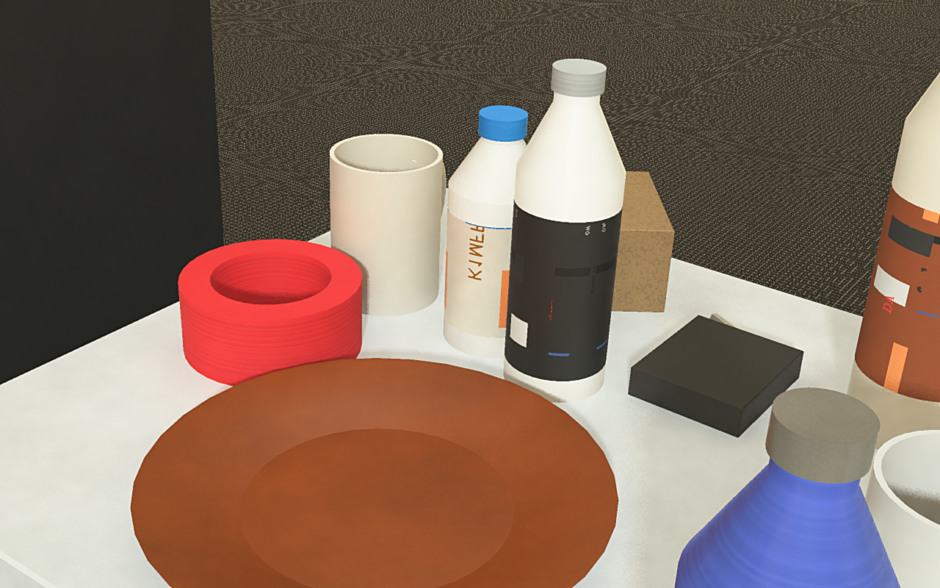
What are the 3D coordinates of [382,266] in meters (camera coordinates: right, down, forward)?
(-0.058, -0.018, 0.802)

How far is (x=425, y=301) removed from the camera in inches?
32.67

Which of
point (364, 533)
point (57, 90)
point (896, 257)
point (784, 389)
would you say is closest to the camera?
point (364, 533)

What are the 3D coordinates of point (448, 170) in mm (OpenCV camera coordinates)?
(-51, -292, 2849)

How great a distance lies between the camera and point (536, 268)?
69.5 cm

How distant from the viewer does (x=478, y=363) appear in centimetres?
76.8

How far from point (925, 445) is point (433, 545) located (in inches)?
9.34

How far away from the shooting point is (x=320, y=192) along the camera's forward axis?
269.6 cm

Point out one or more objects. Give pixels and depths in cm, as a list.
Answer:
- plate (374, 483): 64.2 cm

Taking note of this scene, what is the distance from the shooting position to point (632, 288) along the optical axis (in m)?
0.831

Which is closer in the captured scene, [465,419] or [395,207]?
[465,419]

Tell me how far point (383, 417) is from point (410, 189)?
0.541ft

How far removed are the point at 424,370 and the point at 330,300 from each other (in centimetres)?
7.2

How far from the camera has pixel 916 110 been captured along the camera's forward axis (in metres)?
0.638

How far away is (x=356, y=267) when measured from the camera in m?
0.775

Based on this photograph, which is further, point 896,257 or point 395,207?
point 395,207

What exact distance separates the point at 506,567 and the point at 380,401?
15.8cm

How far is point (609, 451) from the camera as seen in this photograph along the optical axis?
2.248 feet
